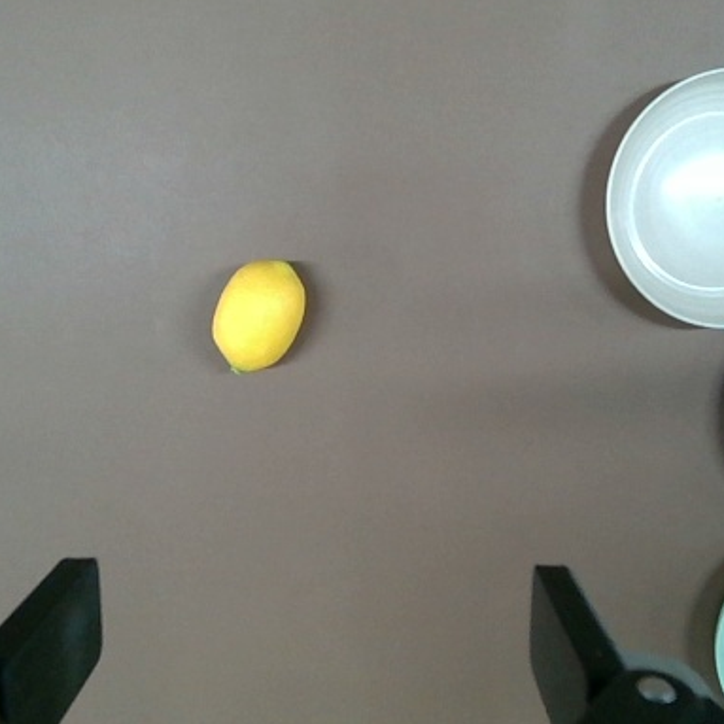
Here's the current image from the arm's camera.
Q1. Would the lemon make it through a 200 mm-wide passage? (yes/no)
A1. Yes

